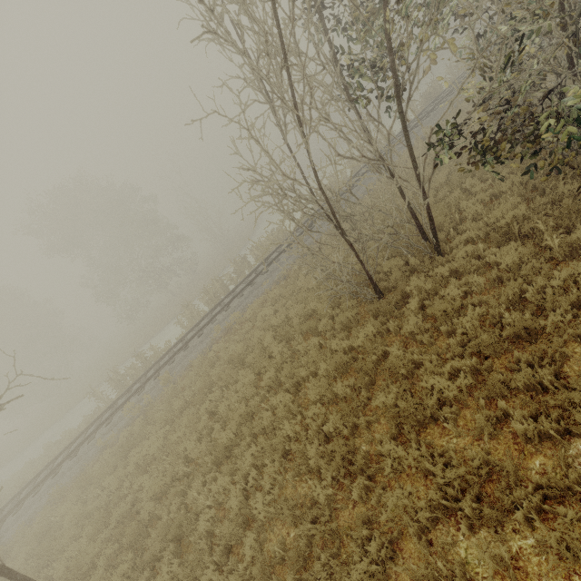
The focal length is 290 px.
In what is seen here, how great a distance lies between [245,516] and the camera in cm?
576

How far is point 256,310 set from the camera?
44.5 ft

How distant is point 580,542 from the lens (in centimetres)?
305

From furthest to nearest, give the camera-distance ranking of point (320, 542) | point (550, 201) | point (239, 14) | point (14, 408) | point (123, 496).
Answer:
1. point (14, 408)
2. point (123, 496)
3. point (550, 201)
4. point (320, 542)
5. point (239, 14)

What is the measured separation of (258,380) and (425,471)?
6.17m

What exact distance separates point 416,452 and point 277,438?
10.3 feet

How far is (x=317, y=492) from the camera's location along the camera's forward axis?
4766 millimetres

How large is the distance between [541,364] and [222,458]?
24.1 feet

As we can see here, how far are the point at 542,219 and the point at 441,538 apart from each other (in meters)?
6.13

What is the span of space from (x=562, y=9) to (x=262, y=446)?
10.2 m

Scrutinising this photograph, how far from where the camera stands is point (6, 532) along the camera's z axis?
12.5 meters

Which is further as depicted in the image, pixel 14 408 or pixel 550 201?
pixel 14 408

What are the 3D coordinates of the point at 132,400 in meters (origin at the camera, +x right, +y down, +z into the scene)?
(-7.87, 5.51, 14.52)

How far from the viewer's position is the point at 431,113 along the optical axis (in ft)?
66.3

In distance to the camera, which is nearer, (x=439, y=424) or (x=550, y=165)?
(x=439, y=424)

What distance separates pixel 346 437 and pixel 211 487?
11.0 ft

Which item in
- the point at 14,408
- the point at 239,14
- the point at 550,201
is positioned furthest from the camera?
the point at 14,408

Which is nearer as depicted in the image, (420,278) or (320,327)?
(420,278)

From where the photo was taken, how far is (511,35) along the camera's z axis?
658cm

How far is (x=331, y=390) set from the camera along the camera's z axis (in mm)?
6723

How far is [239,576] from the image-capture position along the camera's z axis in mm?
4797
